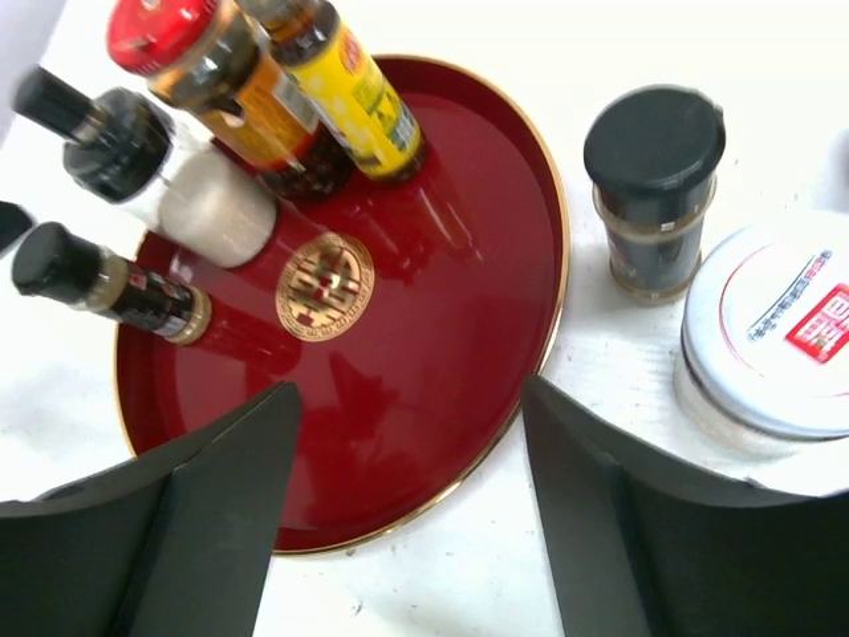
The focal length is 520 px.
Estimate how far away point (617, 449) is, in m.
0.090
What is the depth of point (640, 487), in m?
0.071
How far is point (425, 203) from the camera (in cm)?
31.0
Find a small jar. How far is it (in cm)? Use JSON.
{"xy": [130, 155], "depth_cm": 26.1}
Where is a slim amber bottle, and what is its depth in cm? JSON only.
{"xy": [369, 120], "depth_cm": 27.0}
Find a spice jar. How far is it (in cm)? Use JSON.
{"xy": [655, 145], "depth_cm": 15.7}
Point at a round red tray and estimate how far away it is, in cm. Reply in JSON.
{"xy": [405, 301], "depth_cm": 29.4}
